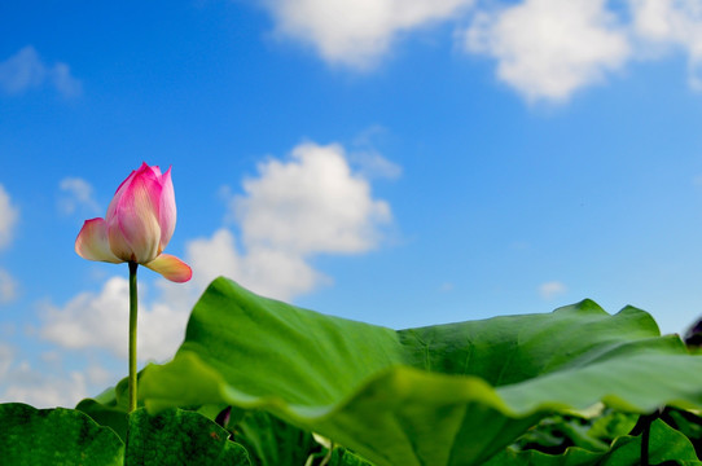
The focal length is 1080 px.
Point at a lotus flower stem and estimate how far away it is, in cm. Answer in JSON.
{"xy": [132, 334], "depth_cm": 111.1}
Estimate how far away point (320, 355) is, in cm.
110.0
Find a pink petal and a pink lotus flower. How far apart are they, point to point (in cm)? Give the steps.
Pink petal: pixel (136, 218), depth ≈ 116.5 cm
Pink lotus flower: pixel (136, 225), depth ≈ 116.5 cm
Offset in the image plane ≈ 0.8 cm
Depth offset = 116.5 - 116.5 = 0.0 cm
Straight-line distance = sqrt(offset in the image plane^2 + depth offset^2) = sqrt(0.8^2 + 0.0^2) = 0.8 cm
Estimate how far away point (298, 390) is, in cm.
103.2
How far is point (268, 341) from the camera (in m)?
1.06
